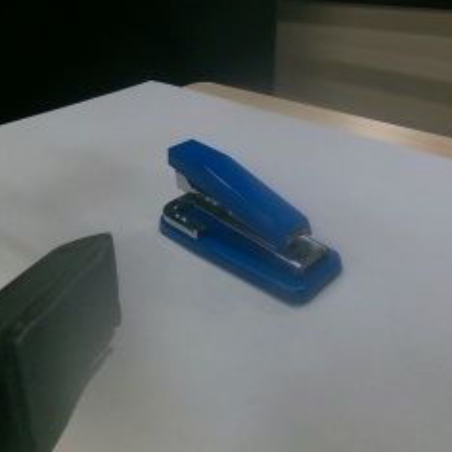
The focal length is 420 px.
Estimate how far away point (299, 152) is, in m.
0.411
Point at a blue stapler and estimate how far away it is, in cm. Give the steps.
Pixel: (232, 221)
Endpoints: (221, 267), (268, 186)
Size in pixels = √((268 - 221)² + (267 - 186)²) = 94 px
Real size ≈ 5.9 cm
Distance from the camera = focal length · real size / size in pixels = 420 · 5.9 / 94 = 26.4 cm
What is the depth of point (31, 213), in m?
0.331
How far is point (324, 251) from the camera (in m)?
0.254
